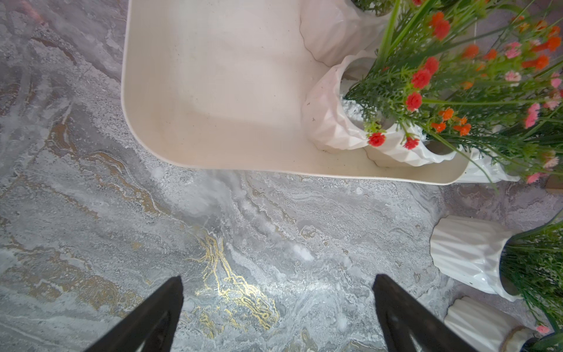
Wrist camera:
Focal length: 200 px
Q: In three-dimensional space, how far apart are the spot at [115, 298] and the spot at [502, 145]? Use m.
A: 0.405
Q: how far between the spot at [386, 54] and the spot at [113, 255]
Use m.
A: 0.305
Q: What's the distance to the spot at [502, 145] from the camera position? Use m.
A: 0.184
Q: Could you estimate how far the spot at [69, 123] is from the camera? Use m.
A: 0.195
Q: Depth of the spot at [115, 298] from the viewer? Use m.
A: 0.204
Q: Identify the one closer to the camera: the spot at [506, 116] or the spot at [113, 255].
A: spot at [506, 116]
